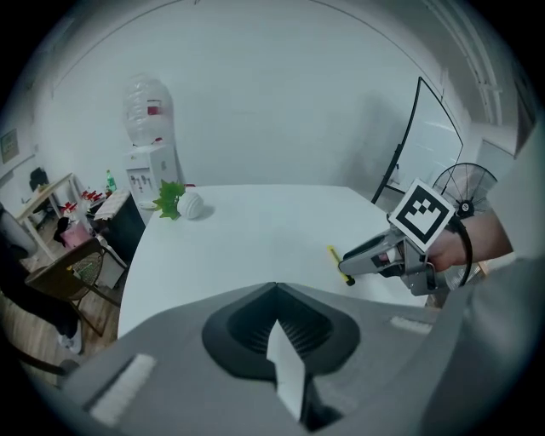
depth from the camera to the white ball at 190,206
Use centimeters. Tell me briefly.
25 cm, roughly.
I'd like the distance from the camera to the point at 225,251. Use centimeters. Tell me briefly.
The point at 225,251 sits about 23 cm away.
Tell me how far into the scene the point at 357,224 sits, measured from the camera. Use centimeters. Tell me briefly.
Approximately 38 cm.
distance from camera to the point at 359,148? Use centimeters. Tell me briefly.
Its depth is about 87 cm.
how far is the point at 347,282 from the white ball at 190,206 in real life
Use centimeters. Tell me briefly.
roughly 35 cm
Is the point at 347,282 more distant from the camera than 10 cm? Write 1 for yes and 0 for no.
1
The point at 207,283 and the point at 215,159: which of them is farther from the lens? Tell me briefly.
The point at 215,159 is farther.
